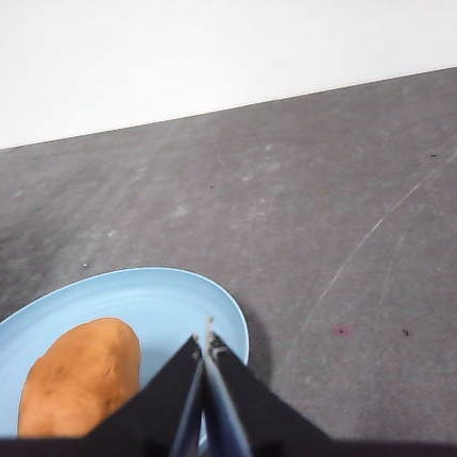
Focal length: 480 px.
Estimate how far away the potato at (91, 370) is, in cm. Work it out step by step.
Actual size ~ 7.7 cm
Edges: (18, 431), (134, 335)
Apparent size = sqrt((134 - 18)**2 + (431 - 335)**2) = 151 px
Depth = focal length * actual size / apparent size = 480 * 7.7 / 151 = 24.5 cm
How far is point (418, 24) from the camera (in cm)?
65.1
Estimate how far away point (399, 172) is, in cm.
45.3
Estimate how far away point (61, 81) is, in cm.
79.1
